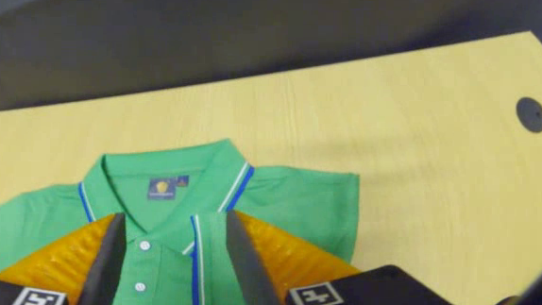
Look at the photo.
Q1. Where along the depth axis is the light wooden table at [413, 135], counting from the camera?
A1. ~11.6 inches

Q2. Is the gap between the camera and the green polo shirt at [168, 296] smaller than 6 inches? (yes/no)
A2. no

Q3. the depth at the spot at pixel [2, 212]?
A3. ~10.2 inches

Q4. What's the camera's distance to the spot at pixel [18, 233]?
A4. ~9.4 inches

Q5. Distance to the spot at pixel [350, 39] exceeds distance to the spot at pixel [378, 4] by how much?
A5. ~1.8 inches

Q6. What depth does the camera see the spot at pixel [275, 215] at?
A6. ~10.4 inches

